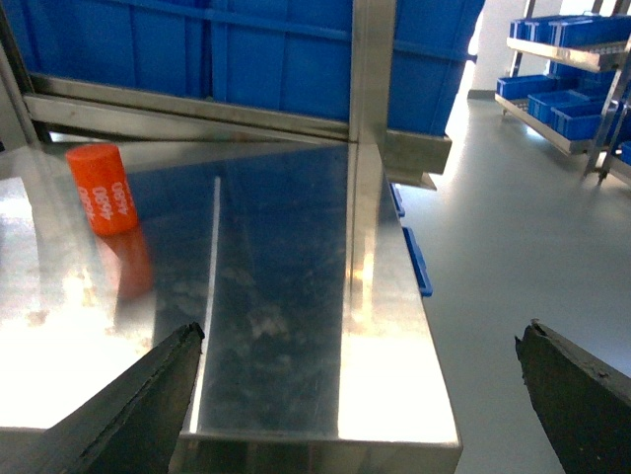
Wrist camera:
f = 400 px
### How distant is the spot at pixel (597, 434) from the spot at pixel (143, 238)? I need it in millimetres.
410 mm

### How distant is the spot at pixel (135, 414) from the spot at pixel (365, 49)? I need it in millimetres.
645 mm

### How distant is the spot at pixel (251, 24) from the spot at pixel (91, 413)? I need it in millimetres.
726 mm

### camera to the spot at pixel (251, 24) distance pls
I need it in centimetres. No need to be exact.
67 cm

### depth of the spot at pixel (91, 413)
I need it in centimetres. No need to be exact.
7 cm

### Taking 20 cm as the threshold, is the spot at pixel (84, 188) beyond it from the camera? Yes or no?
yes

